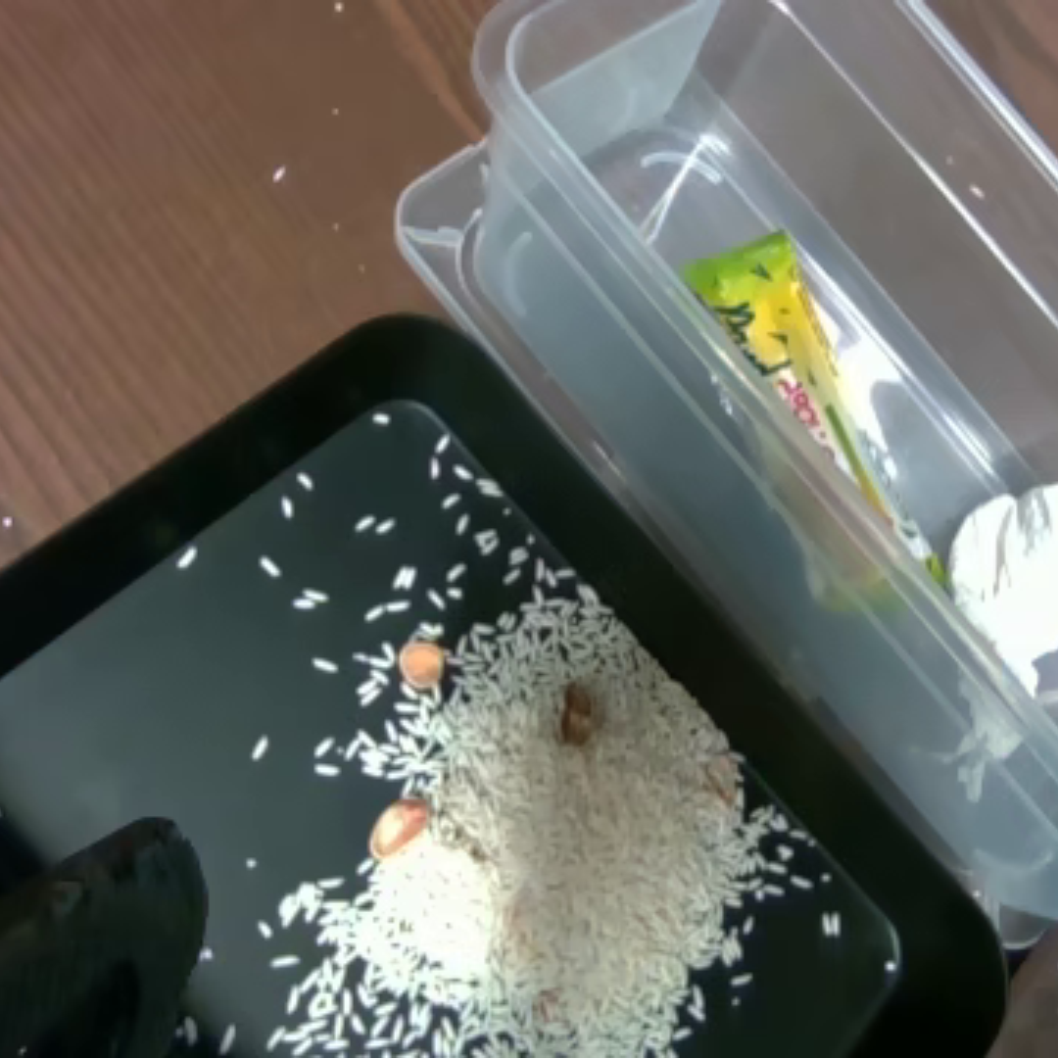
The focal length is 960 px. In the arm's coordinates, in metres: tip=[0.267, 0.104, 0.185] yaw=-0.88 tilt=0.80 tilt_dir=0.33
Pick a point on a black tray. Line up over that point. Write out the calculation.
Black tray: pixel (127, 718)
Where the gripper would land: (398, 832)
Gap right in the picture ≈ -0.075 m
Gap up in the picture ≈ 0.030 m
Picture right, in the arm's axes = (cos(yaw), sin(yaw)) = (cos(-0.88), sin(-0.88)) = (0.637, -0.771)
Picture up, in the arm's axes = (-sin(yaw), cos(yaw)) = (0.771, 0.637)
Move = gap right · picture right + gap up · picture up = -0.075 · (0.637, -0.771) + 0.030 · (0.771, 0.637) = (-0.025, 0.077) m
New position = tip + move = (0.267, 0.104) + (-0.025, 0.077) = (0.242, 0.181) m
Length of the move = √((-0.025)² + 0.077²) = 0.081 m
Lined up already (within 0.02 m)? 0.081 ≥ 0.02, so no
